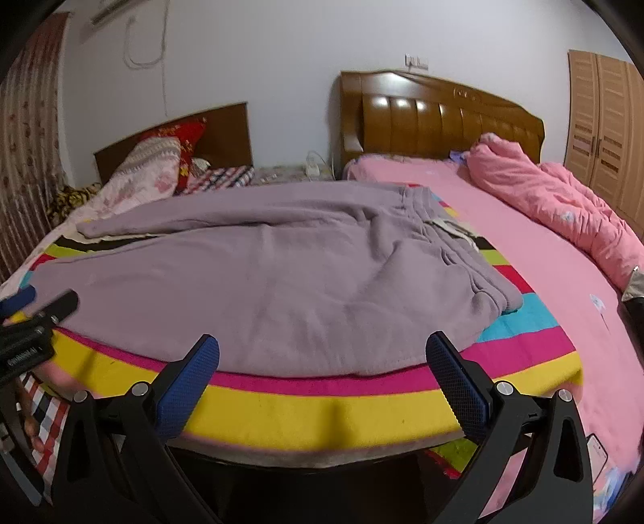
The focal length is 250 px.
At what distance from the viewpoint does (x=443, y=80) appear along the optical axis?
121.1cm

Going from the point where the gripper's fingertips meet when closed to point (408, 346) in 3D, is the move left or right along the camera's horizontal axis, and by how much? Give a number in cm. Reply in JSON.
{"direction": "right", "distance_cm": 6.6}

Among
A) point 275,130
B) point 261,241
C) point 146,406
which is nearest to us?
point 146,406

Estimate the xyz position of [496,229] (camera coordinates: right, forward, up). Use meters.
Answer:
(0.511, 0.604, 0.109)

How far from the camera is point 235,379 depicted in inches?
7.05

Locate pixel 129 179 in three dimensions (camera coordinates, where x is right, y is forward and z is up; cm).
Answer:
(-116.8, 109.7, 52.7)

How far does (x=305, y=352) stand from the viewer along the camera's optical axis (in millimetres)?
190

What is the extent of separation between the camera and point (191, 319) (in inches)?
8.98

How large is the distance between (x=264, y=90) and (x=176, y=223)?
141.7 centimetres

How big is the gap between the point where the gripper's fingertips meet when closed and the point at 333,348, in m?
0.067

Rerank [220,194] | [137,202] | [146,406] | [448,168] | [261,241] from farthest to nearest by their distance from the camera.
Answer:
[448,168] → [137,202] → [220,194] → [261,241] → [146,406]

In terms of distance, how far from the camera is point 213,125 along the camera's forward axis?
1372mm

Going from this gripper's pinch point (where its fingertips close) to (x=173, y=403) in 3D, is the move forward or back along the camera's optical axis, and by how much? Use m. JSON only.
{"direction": "back", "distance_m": 0.063}

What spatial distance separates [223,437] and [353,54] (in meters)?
1.857

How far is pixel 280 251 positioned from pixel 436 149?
155.0 centimetres

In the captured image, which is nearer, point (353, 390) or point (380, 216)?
point (353, 390)

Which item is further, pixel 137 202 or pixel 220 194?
pixel 137 202

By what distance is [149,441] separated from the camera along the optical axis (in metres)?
0.042

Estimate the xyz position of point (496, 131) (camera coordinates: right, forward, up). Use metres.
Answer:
(1.285, 1.312, 1.008)

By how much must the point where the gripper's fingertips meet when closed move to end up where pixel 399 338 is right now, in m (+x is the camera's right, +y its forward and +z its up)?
(0.060, 0.059, -0.021)

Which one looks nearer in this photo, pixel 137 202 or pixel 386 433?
pixel 386 433

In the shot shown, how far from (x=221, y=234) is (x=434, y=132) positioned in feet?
5.084

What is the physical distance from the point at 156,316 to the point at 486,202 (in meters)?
1.050

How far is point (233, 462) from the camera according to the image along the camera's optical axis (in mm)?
145

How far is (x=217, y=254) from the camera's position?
32.5cm

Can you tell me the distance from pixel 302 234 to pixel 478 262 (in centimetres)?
24.5

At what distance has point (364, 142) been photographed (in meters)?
1.396
